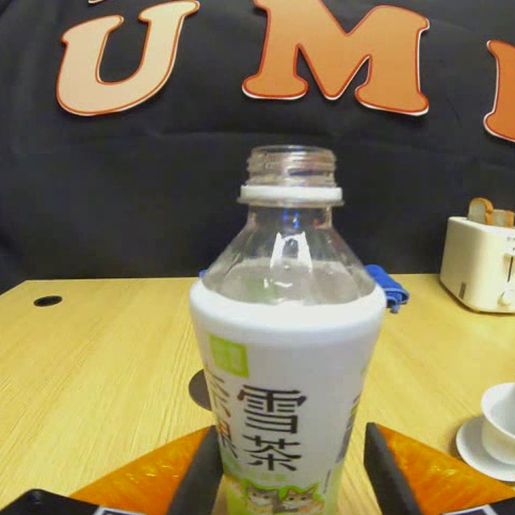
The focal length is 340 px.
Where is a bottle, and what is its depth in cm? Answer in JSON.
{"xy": [285, 299], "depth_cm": 8.6}
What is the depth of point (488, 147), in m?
0.58
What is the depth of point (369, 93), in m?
0.53
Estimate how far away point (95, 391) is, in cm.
27.8
